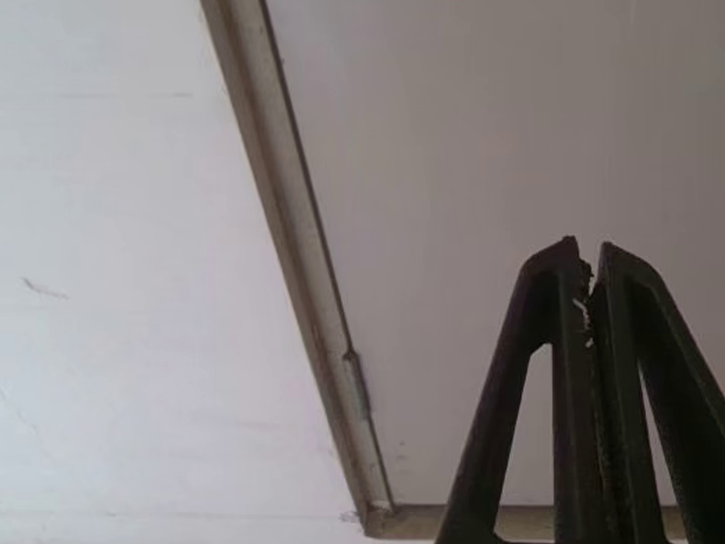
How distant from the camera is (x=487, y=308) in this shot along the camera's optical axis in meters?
0.866

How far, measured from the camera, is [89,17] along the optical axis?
697 mm

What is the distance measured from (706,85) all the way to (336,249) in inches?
14.16

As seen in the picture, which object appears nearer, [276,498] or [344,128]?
[344,128]

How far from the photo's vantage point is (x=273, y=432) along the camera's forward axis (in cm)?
100.4

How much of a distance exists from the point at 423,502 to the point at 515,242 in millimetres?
443

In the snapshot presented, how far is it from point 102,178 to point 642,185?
17.69 inches

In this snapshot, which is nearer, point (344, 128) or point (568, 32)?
point (568, 32)

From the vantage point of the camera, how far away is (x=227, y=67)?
0.712m

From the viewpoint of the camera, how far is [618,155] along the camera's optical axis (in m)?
0.731

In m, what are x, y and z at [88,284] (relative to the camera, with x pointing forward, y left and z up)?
(0.891, 0.249, -0.013)

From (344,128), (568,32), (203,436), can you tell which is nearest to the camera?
(568,32)

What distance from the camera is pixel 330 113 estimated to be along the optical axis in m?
0.754

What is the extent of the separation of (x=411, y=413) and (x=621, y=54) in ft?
1.589

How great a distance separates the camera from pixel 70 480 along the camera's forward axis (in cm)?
113.4

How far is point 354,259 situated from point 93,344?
28.3cm

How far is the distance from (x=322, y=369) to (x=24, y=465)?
0.414 m

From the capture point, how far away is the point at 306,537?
3.762 feet

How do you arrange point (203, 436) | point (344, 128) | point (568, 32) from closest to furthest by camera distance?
point (568, 32) < point (344, 128) < point (203, 436)

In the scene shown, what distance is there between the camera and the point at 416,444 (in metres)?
1.041

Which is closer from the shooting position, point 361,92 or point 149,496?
point 361,92

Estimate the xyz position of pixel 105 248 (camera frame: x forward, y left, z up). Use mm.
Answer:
(855, 225, 20)

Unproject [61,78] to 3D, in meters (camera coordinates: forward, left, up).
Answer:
(0.738, 0.223, 0.145)
